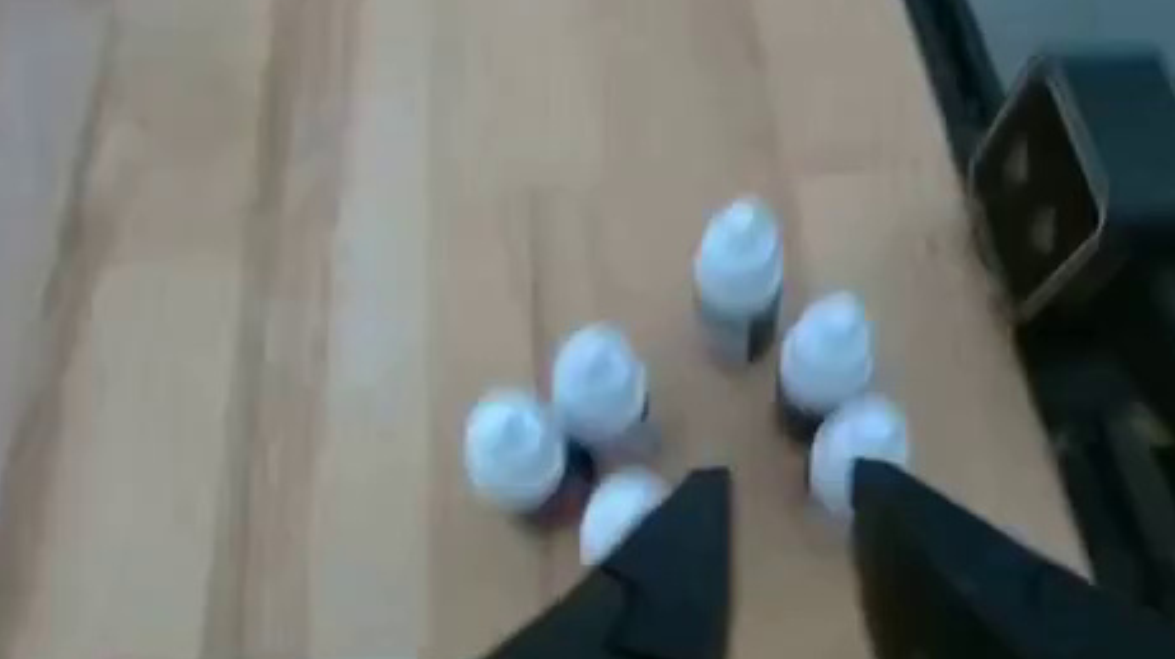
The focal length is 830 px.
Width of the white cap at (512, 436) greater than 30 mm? no
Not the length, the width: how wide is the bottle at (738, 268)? 17 mm
